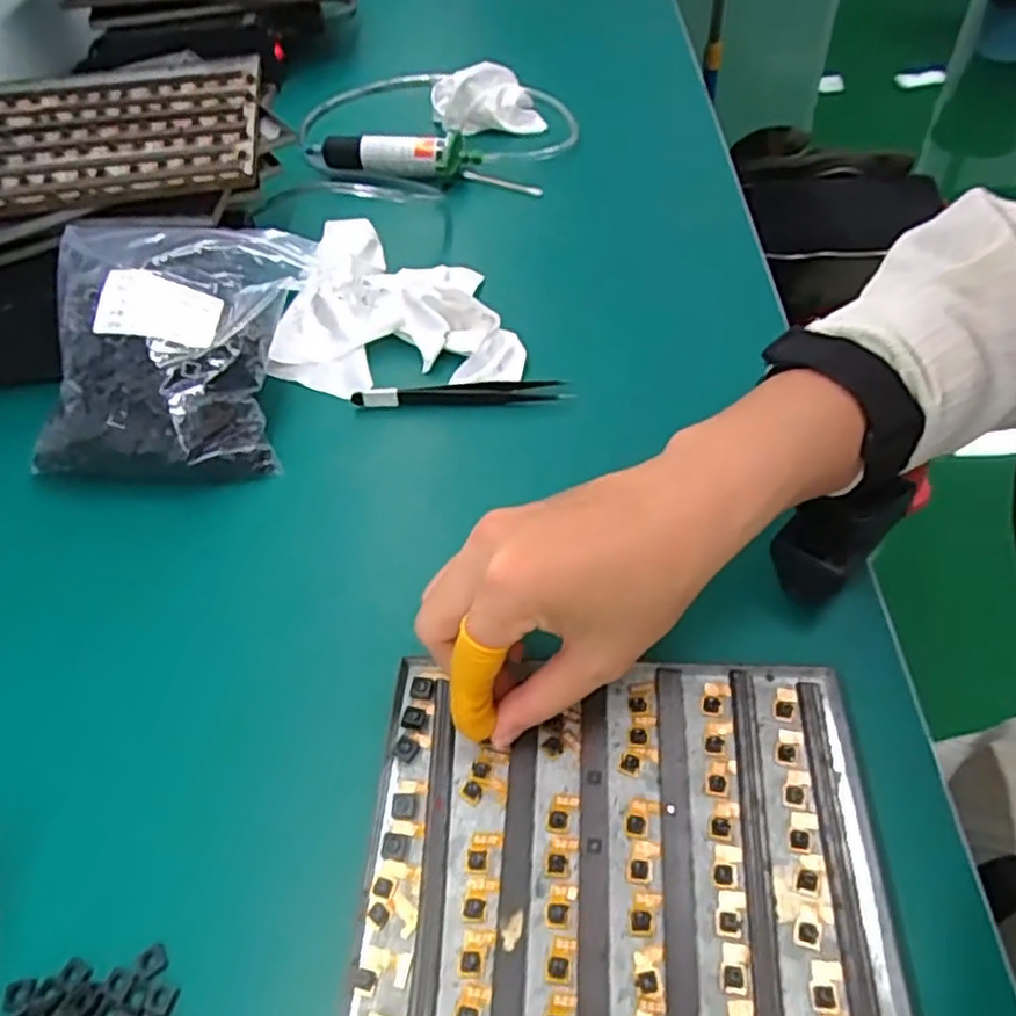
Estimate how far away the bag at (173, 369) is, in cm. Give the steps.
Edge pixels: (57, 262), (315, 262)
Physical span across the view ≈ 14.5 cm
Span in the image = 315 − 57 = 258 px
Focal length ≈ 770 px
Depth = focal length × physical span / span in the image = 770 × 14.5 / 258 = 43.3 cm
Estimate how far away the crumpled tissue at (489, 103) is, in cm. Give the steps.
Edge pixels: (433, 120), (543, 118)
Physical span across the view ≈ 9.3 cm
Span in the image = √((543 − 433)² + (120 − 118)²) = 110 px
Depth = focal length × physical span / span in the image = 770 × 9.3 / 110 = 65.1 cm
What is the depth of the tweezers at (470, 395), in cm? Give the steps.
Edge pixels: (351, 399), (563, 390)
Physical span across the view ≈ 12.1 cm
Span in the image = √((563 − 351)² + (399 − 390)²) = 212 px
Depth = focal length × physical span / span in the image = 770 × 12.1 / 212 = 43.9 cm
